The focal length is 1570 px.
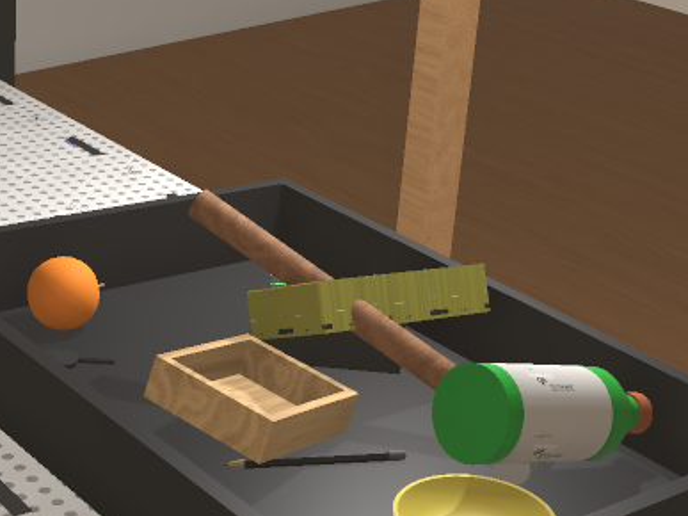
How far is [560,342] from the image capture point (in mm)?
1227

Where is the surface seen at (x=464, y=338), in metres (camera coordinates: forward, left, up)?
(1.313, -0.101, -0.067)

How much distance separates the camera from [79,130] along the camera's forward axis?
1828 mm

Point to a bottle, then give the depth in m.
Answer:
(534, 413), 1.029 m

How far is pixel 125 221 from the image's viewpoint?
1.374m

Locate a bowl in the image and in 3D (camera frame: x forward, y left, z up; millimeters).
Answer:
(468, 515), at (1068, -84, -174)

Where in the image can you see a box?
(381, 292)

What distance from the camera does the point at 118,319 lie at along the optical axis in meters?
1.329

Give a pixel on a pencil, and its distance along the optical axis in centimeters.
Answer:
(322, 459), 112.1 centimeters

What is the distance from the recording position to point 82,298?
1.272m

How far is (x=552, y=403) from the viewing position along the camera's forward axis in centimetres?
104.5

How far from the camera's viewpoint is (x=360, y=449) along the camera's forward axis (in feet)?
3.776

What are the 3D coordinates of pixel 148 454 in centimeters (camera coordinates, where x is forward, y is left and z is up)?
(97.7, 12.1, -12.2)

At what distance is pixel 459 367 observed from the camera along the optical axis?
41.10 inches
